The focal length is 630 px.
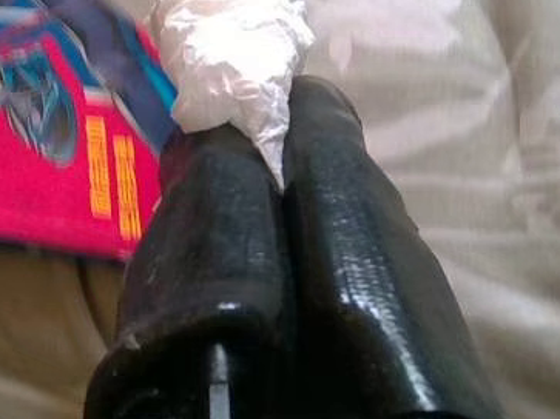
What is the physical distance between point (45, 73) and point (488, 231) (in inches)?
5.47

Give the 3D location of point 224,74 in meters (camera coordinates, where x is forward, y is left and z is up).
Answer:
(0.077, 0.007, 0.017)

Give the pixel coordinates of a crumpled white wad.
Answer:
[232,23]

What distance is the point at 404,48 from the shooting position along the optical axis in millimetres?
198

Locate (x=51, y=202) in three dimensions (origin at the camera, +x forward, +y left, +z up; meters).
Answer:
(0.170, 0.065, 0.002)

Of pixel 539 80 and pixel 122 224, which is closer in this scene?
pixel 122 224

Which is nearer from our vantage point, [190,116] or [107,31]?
[190,116]

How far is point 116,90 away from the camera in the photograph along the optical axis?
0.179 meters

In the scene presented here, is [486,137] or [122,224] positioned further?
[486,137]

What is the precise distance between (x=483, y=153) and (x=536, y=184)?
1.6 centimetres

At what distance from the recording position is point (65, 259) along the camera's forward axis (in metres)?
0.174

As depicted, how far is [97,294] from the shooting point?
0.572 feet

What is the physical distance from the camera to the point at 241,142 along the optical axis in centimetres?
7.6

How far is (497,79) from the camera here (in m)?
0.195

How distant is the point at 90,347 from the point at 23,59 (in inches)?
3.62

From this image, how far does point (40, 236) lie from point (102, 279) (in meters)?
0.021

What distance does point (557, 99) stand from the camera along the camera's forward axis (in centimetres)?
19.0

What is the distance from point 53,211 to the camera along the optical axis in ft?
0.553
